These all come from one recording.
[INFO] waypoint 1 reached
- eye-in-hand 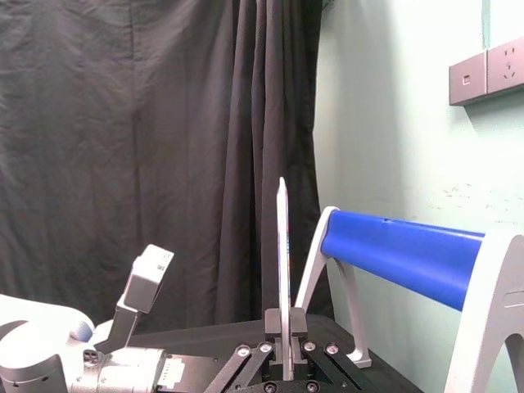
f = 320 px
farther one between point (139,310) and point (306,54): point (306,54)
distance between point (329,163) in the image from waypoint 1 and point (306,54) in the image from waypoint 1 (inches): 16.6
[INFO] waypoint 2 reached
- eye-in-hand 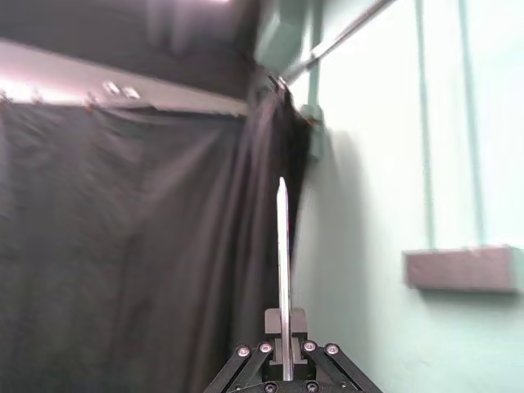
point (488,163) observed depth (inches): 27.6
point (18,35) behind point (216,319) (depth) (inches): 57.8
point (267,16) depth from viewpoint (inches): 81.1
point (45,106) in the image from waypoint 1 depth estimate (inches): 47.0
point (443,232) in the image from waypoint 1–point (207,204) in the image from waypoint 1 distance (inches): 36.2
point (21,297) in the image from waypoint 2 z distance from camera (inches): 47.8
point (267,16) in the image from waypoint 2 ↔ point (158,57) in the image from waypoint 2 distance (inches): 52.4
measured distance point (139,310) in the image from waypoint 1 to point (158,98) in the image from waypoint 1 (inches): 41.7
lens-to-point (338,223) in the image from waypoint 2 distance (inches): 48.2
